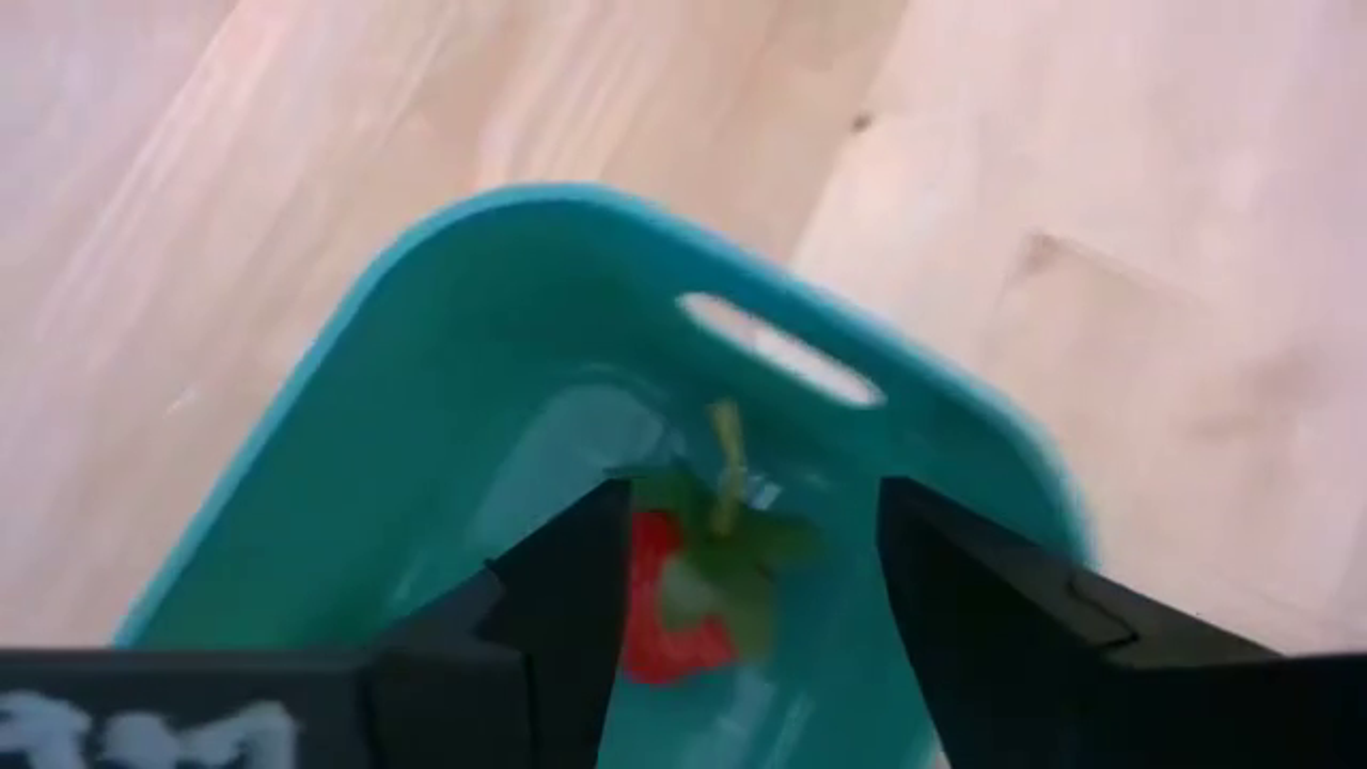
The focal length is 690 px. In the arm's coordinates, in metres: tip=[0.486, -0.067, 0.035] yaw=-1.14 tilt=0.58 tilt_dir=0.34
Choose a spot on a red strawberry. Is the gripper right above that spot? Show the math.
Red strawberry: pixel (667, 652)
Where the gripper would land: (738, 512)
Error right in the picture ≈ -0.013 m
Error up in the picture ≈ -0.025 m
Picture right, in the arm's axes = (cos(yaw), sin(yaw)) = (cos(-1.14), sin(-1.14)) = (0.418, -0.909)
Picture up, in the arm's axes = (-sin(yaw), cos(yaw)) = (0.909, 0.418)
Move = error right * picture right + error up * picture up = -0.013 * (0.418, -0.909) + (-0.025) * (0.909, 0.418) = (-0.028, 0.001) m
Goal = tip + move = (0.486, -0.067) + (-0.028, 0.001) = (0.458, -0.066) m
Length of the move = sqrt((-0.028)^2 + 0.001^2) = 0.028 m
Lined up (within 0.02 m)? 0.028 >= 0.02, so no
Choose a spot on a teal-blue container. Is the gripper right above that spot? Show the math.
Teal-blue container: pixel (515, 370)
Where the gripper would land: (738, 512)
Error right in the picture ≈ -0.043 m
Error up in the picture ≈ 0.026 m
Picture right, in the arm's axes = (cos(yaw), sin(yaw)) = (cos(-1.14), sin(-1.14)) = (0.418, -0.909)
Picture up, in the arm's axes = (-sin(yaw), cos(yaw)) = (0.909, 0.418)
Move = error right * picture right + error up * picture up = -0.043 * (0.418, -0.909) + 0.026 * (0.909, 0.418) = (0.006, 0.050) m
Goal = tip + move = (0.486, -0.067) + (0.006, 0.050) = (0.492, -0.017) m
Length of the move = sqrt(0.006^2 + 0.050^2) = 0.050 m
Lined up (within 0.02 m)? 0.050 >= 0.02, so no
